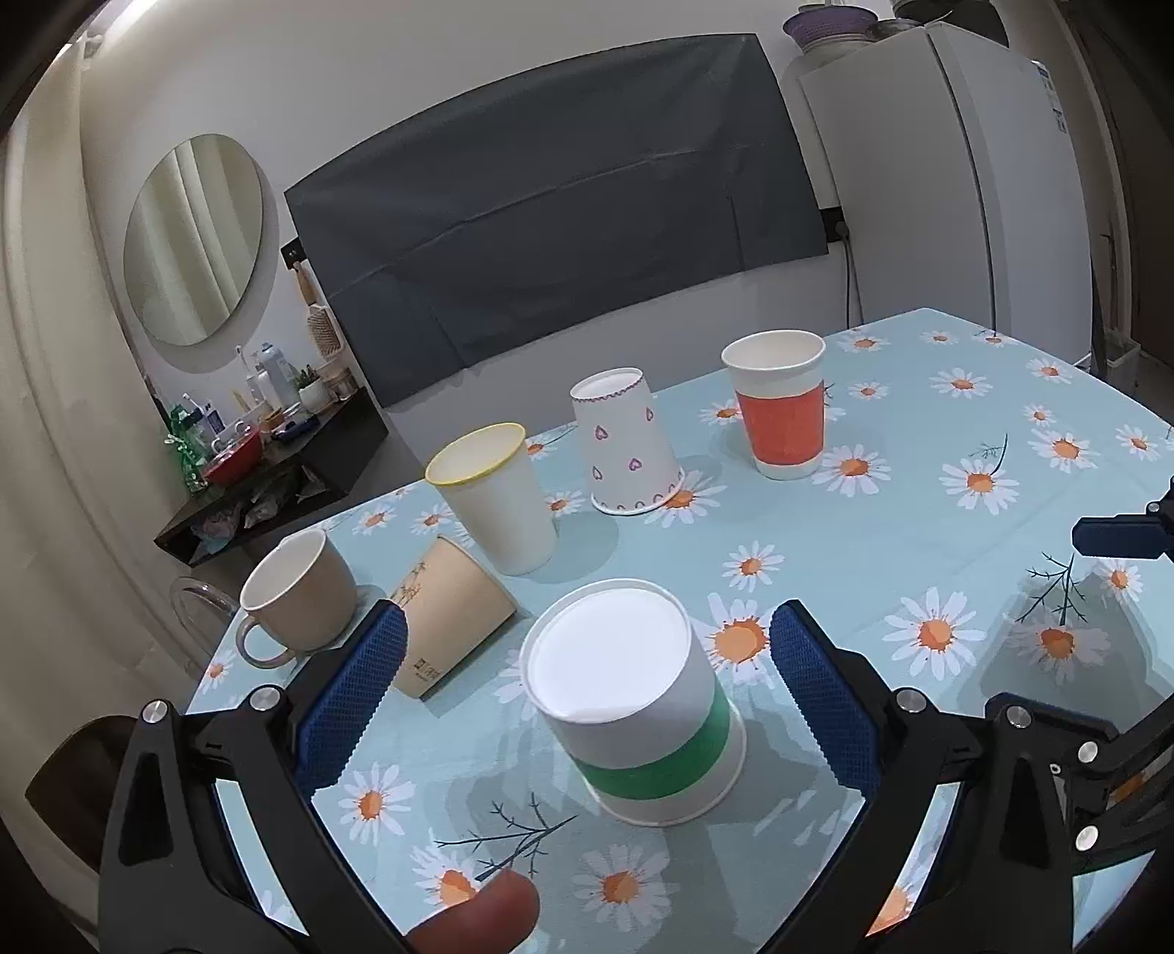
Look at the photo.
Tell which is farther away: the yellow-rimmed cup at [499, 507] or the shelf at [279, 470].
Answer: the shelf
How wide should I open the fingers to get around the upside-down heart cup at [627, 445], in m?
Answer: about 0.061 m
Which of the brown cup at [447, 624] or the upside-down heart cup at [627, 445] is the shorter distance from the camera?
Answer: the brown cup
how long is the upside-down heart cup at [627, 445] actually, not in the image
Give it in m.
Answer: about 0.106 m
What is the true 3D distance from the shelf at [279, 470] to the upside-down heart cup at [627, 445], in m?
Answer: about 0.756 m
I'm wondering how far the beige mug at [293, 595] is from the yellow-rimmed cup at [499, 507]. Give it in m.
Answer: about 0.172 m
how wide the yellow-rimmed cup at [499, 507] is, in m?
Answer: about 0.059 m
